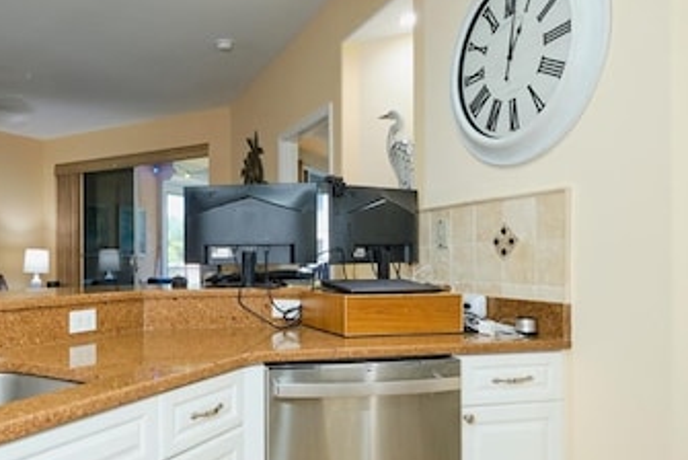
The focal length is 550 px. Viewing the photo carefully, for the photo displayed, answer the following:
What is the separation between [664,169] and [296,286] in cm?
123

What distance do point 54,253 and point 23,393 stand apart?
600 centimetres

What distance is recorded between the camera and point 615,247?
1.79 meters

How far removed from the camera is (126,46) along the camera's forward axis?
12.6 ft

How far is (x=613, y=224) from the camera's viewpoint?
1800mm

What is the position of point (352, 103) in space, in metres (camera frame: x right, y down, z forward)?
(0.01, -0.72, 3.34)

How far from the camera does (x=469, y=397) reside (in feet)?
5.70

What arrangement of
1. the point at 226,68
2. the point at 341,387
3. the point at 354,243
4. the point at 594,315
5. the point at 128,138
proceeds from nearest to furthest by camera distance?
the point at 341,387
the point at 594,315
the point at 354,243
the point at 226,68
the point at 128,138

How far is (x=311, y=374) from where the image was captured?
152 cm

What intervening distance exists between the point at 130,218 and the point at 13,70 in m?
2.48

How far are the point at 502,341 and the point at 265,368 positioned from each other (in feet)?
2.43

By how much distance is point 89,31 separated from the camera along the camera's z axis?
356cm

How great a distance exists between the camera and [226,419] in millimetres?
1376

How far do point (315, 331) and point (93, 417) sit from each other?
1.08 meters

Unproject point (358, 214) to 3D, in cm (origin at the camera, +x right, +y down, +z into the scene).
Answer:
(3, -5, 219)

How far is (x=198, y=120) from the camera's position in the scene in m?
5.74

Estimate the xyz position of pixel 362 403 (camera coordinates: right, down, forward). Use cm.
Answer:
(4, 49, 157)

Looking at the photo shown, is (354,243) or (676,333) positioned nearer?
(676,333)

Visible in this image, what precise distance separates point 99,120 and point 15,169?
4.64 ft

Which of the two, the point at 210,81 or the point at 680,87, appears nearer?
the point at 680,87

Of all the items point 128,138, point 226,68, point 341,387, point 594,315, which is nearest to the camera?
point 341,387

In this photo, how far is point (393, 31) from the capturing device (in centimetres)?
328
